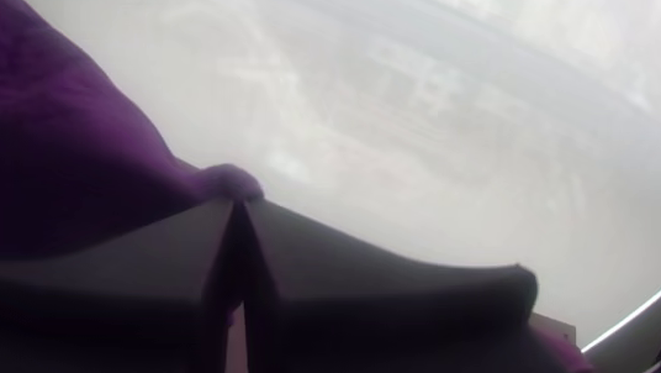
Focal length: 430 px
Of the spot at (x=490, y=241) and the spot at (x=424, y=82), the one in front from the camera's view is the spot at (x=424, y=82).
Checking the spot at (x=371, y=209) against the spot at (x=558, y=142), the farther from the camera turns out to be the spot at (x=371, y=209).
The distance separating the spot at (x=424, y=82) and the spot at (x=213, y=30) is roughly 33.2 cm.
